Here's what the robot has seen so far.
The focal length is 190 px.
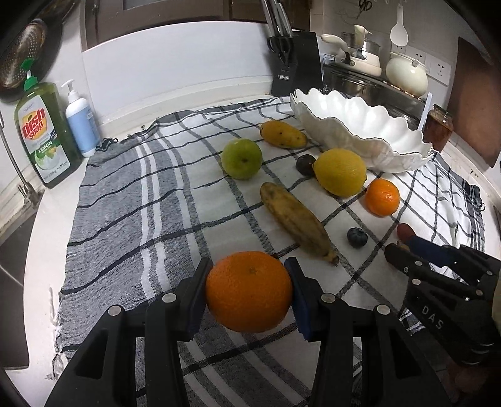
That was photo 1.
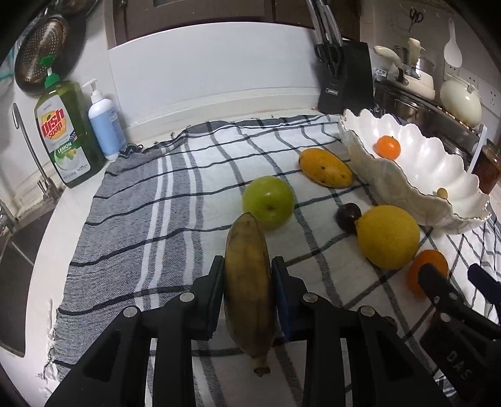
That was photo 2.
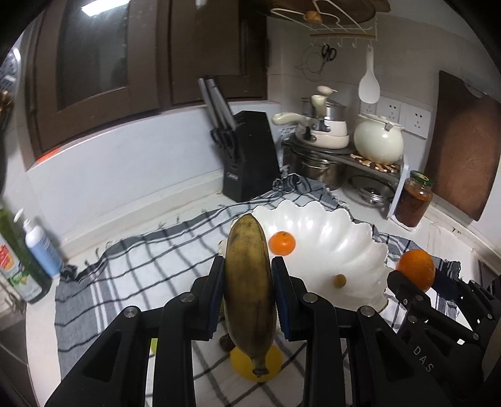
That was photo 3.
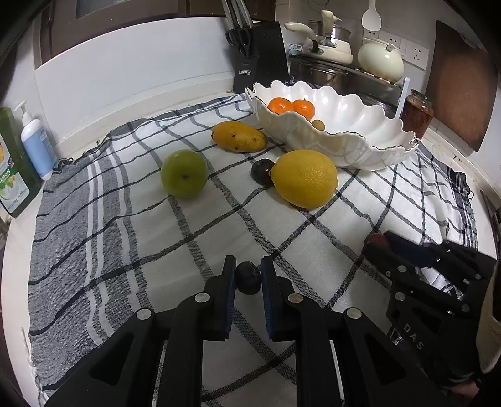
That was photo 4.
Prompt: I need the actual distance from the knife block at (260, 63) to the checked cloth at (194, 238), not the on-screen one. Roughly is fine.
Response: approximately 47 centimeters

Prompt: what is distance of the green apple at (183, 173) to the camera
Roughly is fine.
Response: approximately 17 centimeters

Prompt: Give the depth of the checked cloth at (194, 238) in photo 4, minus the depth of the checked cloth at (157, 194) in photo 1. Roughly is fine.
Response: -6 centimeters

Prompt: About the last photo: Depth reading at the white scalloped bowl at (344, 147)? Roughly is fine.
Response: approximately 17 centimeters

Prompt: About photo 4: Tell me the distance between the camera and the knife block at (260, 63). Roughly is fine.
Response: approximately 38 centimeters

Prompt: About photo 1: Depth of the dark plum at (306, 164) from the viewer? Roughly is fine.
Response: approximately 23 centimeters

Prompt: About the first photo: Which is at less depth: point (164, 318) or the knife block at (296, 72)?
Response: point (164, 318)

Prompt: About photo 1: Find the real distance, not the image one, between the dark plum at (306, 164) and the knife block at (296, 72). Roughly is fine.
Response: approximately 38 centimeters

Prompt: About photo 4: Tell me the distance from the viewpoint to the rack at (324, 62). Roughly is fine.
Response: approximately 42 centimeters

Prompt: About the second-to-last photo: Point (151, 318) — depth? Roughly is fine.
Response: approximately 6 centimeters

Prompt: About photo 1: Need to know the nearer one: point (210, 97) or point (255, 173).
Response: point (255, 173)

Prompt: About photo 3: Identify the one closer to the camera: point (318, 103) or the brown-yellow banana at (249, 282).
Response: the brown-yellow banana at (249, 282)

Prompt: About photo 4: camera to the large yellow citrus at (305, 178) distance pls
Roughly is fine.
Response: approximately 15 centimeters

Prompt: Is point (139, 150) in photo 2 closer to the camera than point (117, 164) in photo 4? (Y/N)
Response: N

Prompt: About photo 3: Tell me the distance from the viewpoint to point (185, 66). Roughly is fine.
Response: approximately 39 centimeters

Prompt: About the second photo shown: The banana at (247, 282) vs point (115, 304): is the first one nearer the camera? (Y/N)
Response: Y

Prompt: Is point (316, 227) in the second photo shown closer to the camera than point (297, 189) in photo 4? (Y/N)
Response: N

